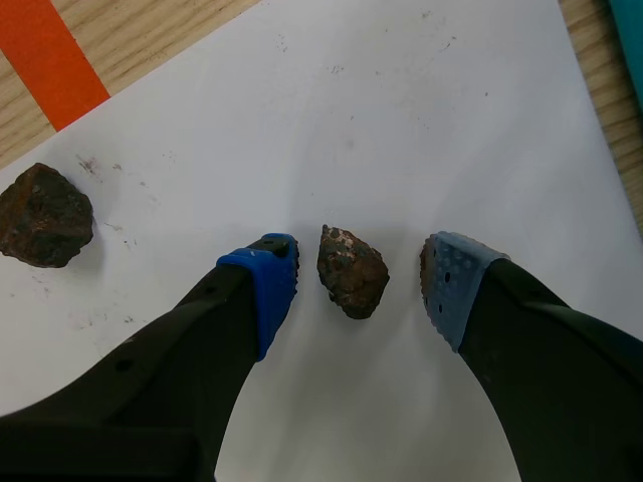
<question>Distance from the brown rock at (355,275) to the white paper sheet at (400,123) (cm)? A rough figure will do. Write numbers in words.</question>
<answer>Five centimetres</answer>
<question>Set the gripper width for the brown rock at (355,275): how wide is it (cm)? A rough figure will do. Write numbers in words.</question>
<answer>Two centimetres</answer>
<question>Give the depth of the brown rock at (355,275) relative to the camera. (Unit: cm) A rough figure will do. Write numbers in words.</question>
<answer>Ten centimetres</answer>
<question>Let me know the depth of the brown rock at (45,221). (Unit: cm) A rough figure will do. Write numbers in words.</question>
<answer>Ten centimetres</answer>
